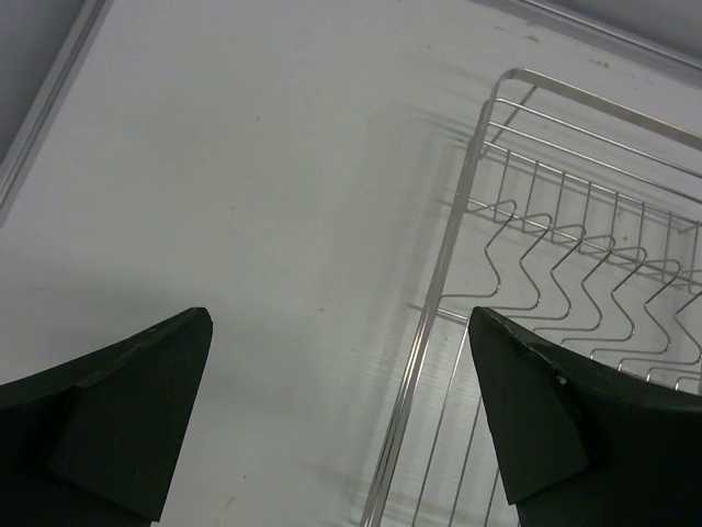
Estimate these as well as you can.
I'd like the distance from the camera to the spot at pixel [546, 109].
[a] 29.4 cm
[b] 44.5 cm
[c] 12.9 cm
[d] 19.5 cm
b

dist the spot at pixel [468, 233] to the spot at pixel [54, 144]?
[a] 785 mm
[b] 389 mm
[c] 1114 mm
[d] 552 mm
b

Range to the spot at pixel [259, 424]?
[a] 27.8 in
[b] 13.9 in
b

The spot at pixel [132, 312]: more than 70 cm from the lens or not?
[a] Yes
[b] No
b

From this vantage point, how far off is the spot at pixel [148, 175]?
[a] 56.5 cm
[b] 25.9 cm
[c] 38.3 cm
c

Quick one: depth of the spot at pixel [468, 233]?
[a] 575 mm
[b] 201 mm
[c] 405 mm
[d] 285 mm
c

